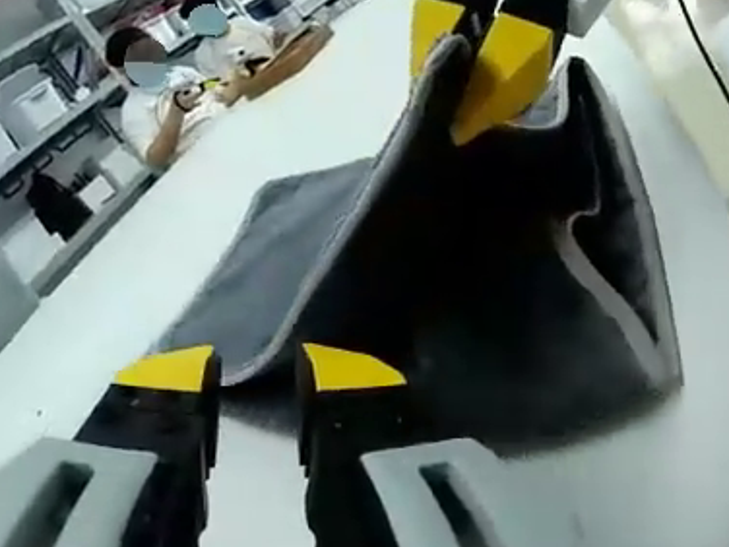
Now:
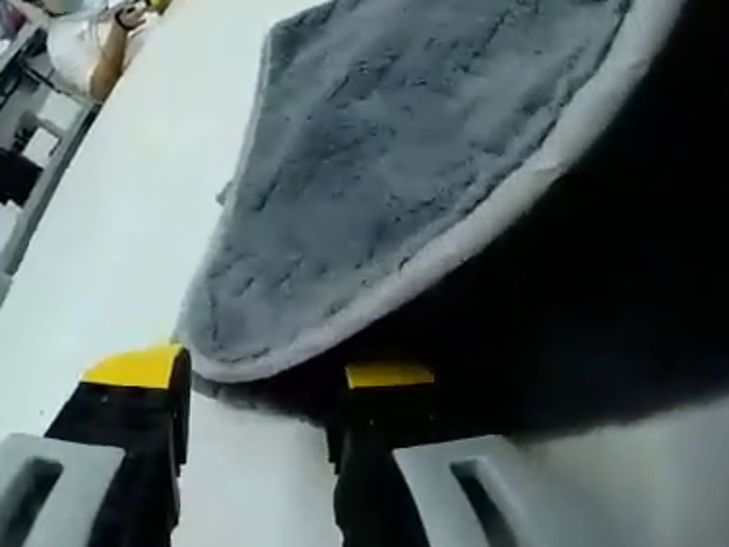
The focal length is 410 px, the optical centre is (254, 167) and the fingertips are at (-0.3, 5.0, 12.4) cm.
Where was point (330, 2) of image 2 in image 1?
[304, 175]
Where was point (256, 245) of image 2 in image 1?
[212, 310]
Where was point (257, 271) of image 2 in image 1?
[212, 324]
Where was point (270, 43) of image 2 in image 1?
[259, 194]
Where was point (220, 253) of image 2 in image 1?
[187, 314]
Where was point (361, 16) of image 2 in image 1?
[313, 193]
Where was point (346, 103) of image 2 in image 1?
[282, 243]
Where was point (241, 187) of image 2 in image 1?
[208, 281]
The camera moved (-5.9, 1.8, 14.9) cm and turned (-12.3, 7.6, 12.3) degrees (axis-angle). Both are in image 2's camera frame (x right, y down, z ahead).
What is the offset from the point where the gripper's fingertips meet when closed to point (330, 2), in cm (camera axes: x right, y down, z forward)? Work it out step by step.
Match in image 1: (304, 175)
Lens distortion: small
Corrected for the turn = (304, 175) rotated by (12.3, -7.6, -12.3) degrees = (241, 82)
Parallax in x = 241 - 330 = -89 px
Pixels from centre = 241 - 254 = -13 px
Depth = (focal length · move right - pixels from centre · move ahead) / parallax = (410 · (-5.9) - (-13) · 14.9) / (-89) = (-2419 - (-193.7)) / (-89) = -2225.3 / (-89) = 25.0 cm
Right of the camera ≈ 5.0 cm
Down from the camera ≈ -10.8 cm
Offset = (right, down, depth) - fingertips = (5.0, -10.8, 25.0) - (-0.3, 5.0, 12.4) = (5.3, -15.8, 12.6) cm
Would closing now pinch that exact spot? no
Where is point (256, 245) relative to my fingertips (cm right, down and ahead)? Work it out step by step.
Match in image 1: (212, 310)
Lens distortion: small
Corrected for the turn = (212, 310) rotated by (12.3, -7.6, -12.3) degrees = (181, 230)
Parallax in x = 181 - 256 = -75 px
Pixels from centre = 181 - 254 = -73 px
Depth = (focal length · move right - pixels from centre · move ahead) / parallax = (410 · (-5.9) - (-73) · 14.9) / (-75) = (-2419 - (-1087.7)) / (-75) = -1331.3 / (-75) = 17.8 cm
Right of the camera = (x - centre x) · depth / focal length = (256 - 254) · 17.8 / 410 = 0.1 cm
Down from the camera = (y - centre y) · depth / focal length = (245 - 167) · 17.8 / 410 = 3.4 cm
Offset = (right, down, depth) - fingertips = (0.1, 3.4, 17.8) - (-0.3, 5.0, 12.4) = (0.4, -1.6, 5.4) cm
Would closing now pinch that exact spot? no
